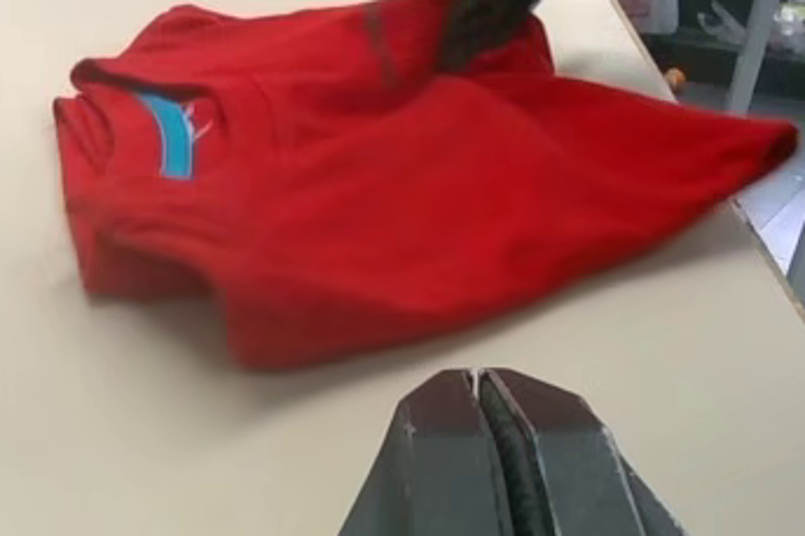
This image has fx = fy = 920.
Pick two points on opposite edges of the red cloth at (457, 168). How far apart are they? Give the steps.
Actual size ≈ 24.2 cm
Endpoints: (65, 200), (793, 142)
Apparent size = sqrt((793 - 65)^2 + (200 - 142)^2) = 730 px
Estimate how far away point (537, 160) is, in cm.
30.4
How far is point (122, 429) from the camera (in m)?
0.201
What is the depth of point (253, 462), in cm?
19.3
